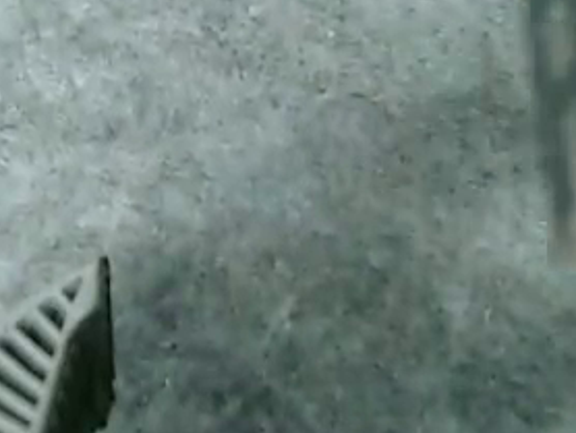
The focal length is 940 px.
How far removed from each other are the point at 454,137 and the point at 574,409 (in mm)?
49

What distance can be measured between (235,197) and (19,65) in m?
0.041

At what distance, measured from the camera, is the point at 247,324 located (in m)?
0.152

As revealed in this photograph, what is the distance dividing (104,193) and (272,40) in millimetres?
40

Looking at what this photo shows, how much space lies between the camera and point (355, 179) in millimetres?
161

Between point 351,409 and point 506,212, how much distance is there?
0.043 meters

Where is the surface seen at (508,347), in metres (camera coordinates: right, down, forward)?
(0.036, 0.021, 0.164)

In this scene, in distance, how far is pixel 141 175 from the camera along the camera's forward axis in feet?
0.496

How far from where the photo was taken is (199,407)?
0.148 m

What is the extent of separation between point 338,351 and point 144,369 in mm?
32

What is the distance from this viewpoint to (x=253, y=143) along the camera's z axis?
157mm

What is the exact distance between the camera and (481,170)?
0.548ft

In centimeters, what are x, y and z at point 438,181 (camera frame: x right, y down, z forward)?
(2.6, -0.6, 16.5)

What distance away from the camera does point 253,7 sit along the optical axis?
160 mm

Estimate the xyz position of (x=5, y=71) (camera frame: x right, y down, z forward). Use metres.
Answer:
(-0.046, -0.023, 0.148)

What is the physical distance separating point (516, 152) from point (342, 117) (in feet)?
0.104

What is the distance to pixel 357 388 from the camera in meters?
0.156

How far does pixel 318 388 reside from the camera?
15.4cm
